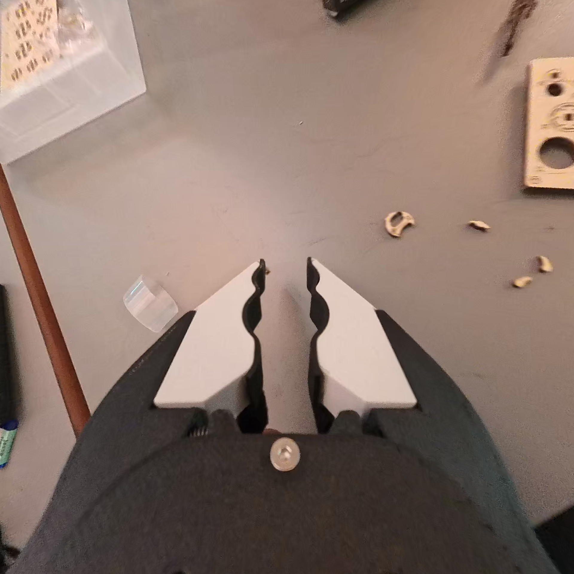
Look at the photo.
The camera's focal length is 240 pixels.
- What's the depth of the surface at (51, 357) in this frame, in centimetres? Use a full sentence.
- The surface at (51, 357) has a depth from the camera of 20.7 cm.
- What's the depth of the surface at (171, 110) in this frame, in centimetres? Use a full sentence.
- The surface at (171, 110) has a depth from the camera of 23.1 cm.
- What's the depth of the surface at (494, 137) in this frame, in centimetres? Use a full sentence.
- The surface at (494, 137) has a depth from the camera of 16.3 cm.
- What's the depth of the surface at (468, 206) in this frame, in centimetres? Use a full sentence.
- The surface at (468, 206) has a depth from the camera of 15.9 cm.
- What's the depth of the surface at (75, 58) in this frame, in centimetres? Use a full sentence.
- The surface at (75, 58) has a depth from the camera of 19.5 cm.
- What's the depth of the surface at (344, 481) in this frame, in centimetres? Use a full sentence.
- The surface at (344, 481) has a depth from the camera of 4.5 cm.
